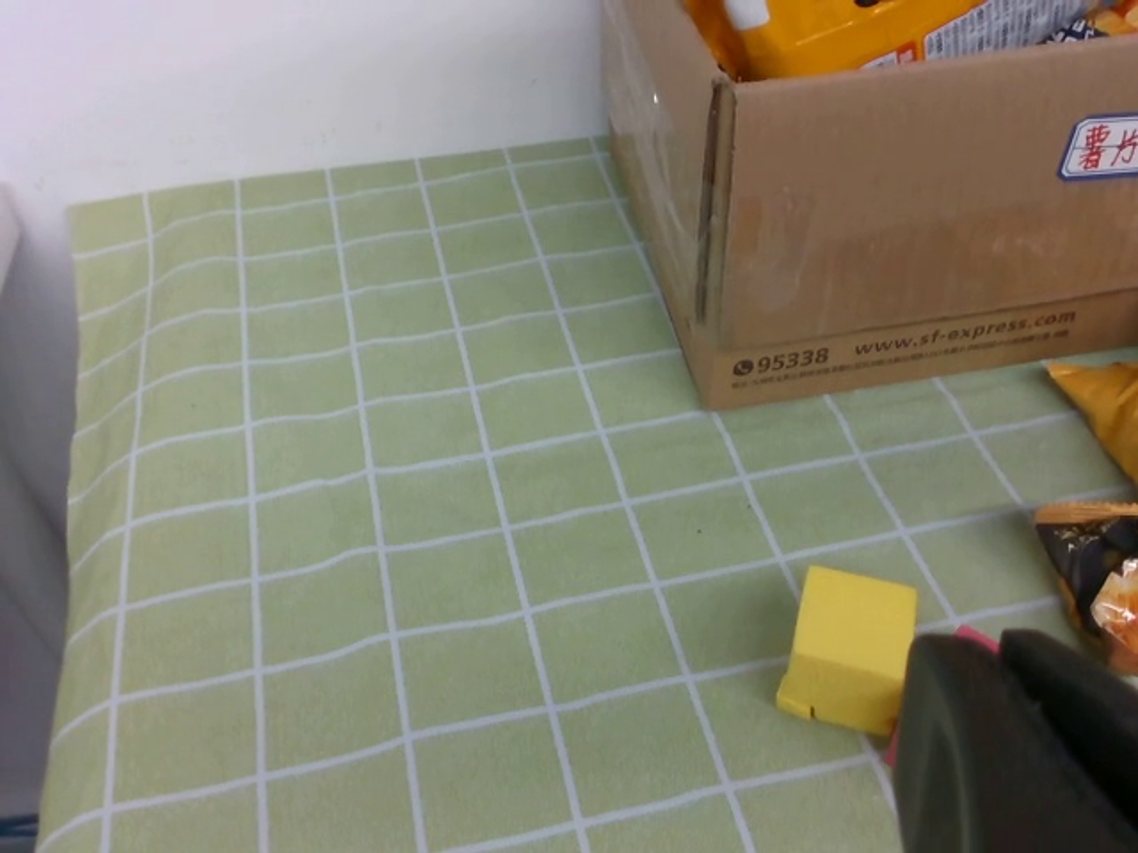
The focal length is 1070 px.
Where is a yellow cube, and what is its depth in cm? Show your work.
Location: (850, 649)
Opposite edges: (833, 724), (869, 576)
Span in the image = √((869 − 833)² + (724 − 576)²) = 152 px
True span ≈ 5.2 cm
Distance from the camera = focal length × true span / span in the image = 1070 × 5.2 / 152 = 36.6 cm
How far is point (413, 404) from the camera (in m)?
0.490
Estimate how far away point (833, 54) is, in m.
0.390
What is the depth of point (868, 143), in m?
0.373
